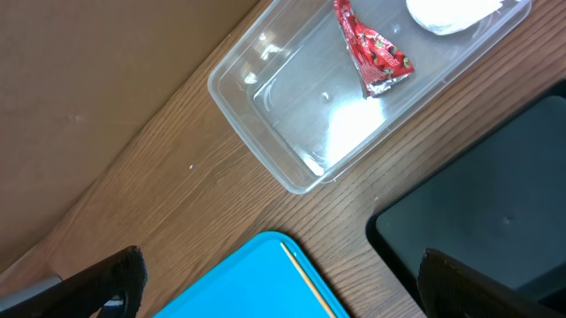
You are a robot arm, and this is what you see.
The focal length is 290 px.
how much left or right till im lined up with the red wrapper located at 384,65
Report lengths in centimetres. Right 12.8 centimetres.
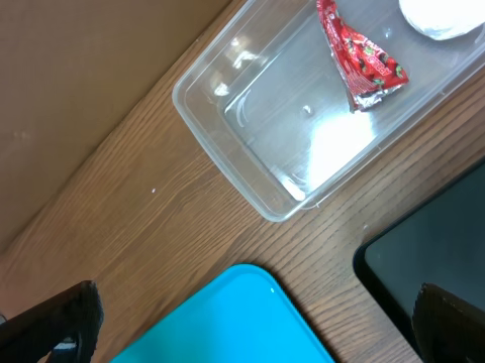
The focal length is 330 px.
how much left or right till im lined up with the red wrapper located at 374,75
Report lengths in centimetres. Right 12.8 centimetres.
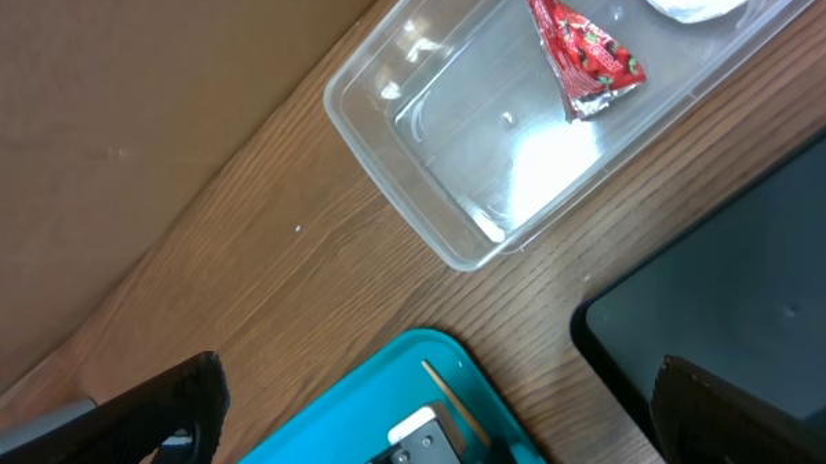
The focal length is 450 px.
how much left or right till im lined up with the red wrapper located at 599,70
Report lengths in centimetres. Right 12.8 centimetres.
